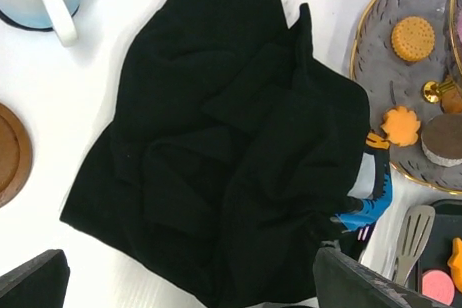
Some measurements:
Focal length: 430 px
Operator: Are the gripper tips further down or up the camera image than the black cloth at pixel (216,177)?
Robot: The gripper tips are further down in the camera image.
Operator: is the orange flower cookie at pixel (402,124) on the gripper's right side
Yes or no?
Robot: Yes
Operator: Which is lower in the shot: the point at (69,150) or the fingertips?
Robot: In the shot, the fingertips appear lower than the point at (69,150).
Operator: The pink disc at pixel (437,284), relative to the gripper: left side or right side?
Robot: Pretty sure it's right.
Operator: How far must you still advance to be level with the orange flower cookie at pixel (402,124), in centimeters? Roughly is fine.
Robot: Approx. 27 cm.
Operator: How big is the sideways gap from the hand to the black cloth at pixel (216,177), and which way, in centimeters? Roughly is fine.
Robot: Approximately 2 cm right.
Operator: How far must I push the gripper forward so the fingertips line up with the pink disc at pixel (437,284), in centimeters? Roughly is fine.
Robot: It's 14 cm.
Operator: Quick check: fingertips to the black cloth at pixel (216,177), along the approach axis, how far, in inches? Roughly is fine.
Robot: 7 in forward.
